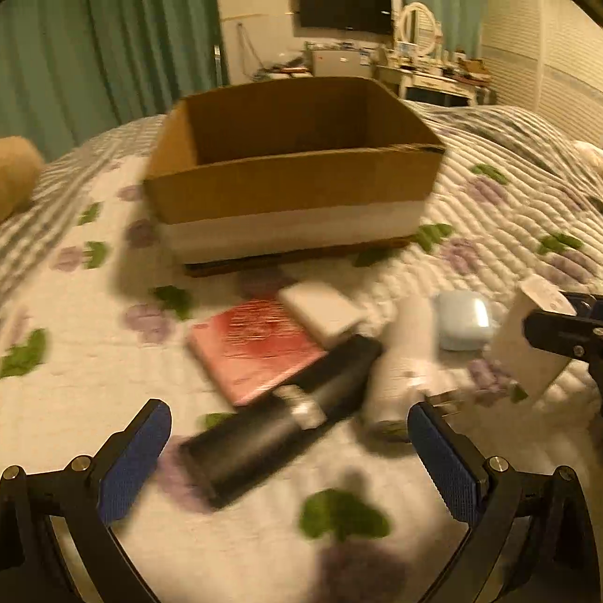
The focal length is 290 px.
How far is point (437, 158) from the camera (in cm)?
16.1
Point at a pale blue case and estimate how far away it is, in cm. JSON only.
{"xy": [461, 323], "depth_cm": 18.0}
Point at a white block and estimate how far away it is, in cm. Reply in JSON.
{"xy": [323, 309], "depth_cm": 20.0}
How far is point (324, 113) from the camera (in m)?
0.28
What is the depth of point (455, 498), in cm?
6.4
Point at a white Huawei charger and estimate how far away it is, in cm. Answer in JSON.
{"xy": [532, 369], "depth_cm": 11.5}
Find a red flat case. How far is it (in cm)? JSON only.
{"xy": [253, 346], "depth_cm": 18.2}
